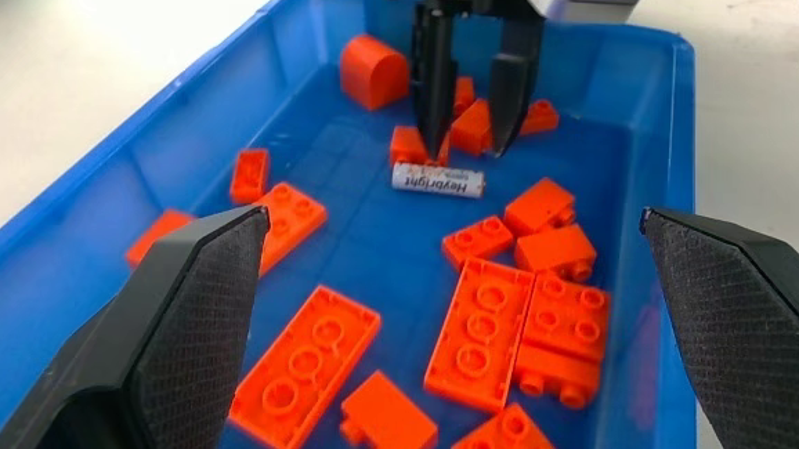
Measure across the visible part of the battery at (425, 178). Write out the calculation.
Physical span ≈ 4.6 cm
Edge pixels: (393, 175), (484, 185)
Span in pixels = √((484 - 393)² + (185 - 175)²) = 92 px
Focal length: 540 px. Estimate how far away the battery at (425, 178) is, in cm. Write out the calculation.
Distance from the camera = focal length × physical span / span in pixels = 540 × 4.6 / 92 = 27.0 cm
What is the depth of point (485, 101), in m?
0.304
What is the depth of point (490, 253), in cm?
24.1
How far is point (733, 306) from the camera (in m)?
0.073
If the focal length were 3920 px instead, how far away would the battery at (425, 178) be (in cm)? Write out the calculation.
Distance from the camera = focal length × physical span / span in pixels = 3920 × 4.6 / 92 = 196.0 cm
